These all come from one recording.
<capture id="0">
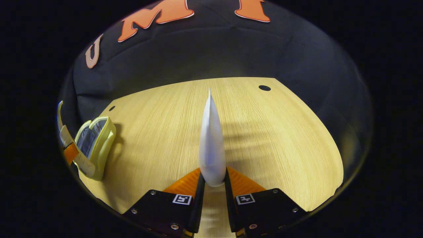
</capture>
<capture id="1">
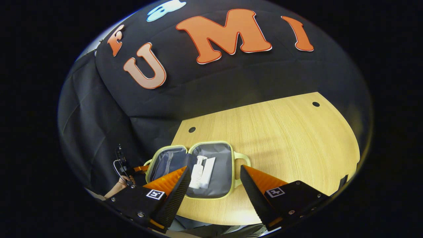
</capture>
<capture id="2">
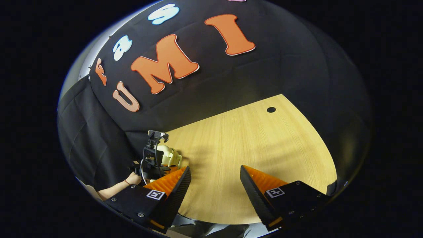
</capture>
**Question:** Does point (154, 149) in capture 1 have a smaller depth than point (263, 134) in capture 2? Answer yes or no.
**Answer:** No

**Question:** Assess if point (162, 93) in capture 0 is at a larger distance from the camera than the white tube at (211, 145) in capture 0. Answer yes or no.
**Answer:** Yes

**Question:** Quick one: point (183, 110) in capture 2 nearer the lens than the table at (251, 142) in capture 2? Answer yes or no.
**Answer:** No

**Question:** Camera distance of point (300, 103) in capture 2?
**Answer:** 0.569 m

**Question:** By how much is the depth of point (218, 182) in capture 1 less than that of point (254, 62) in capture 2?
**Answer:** 0.074 m

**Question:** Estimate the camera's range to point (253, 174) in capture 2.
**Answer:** 0.113 m

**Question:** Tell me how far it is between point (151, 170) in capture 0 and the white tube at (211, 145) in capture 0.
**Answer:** 0.203 m

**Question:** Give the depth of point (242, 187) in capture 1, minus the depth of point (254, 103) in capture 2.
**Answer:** -0.342 m

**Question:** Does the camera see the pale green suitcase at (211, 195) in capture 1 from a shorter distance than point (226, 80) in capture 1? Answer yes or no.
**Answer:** Yes

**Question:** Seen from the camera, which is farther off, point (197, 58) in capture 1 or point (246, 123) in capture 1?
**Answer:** Point (246, 123) in capture 1

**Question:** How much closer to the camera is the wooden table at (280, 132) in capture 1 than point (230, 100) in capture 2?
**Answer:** 0.215 m

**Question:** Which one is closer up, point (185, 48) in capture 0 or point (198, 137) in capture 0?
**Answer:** Point (198, 137) in capture 0

